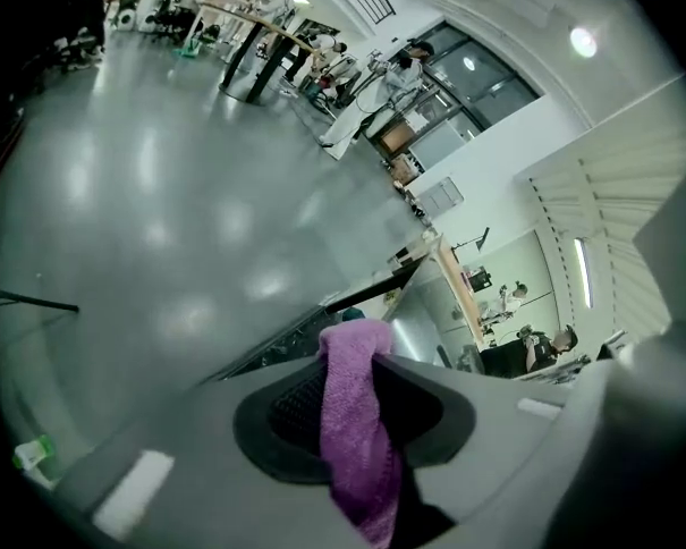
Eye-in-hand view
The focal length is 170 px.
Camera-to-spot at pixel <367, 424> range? I'd estimate 0.3 feet.
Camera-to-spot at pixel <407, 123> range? I'd estimate 10.5 feet.
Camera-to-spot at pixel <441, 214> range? I'd estimate 11.1 feet.
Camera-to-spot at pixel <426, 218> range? I'd estimate 11.5 feet.
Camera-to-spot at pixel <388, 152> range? I'd estimate 12.2 feet.
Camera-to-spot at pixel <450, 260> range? I'd estimate 5.0 feet.
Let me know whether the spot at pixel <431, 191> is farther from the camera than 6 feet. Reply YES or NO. YES.
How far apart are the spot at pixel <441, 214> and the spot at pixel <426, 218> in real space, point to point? roughly 1.1 feet
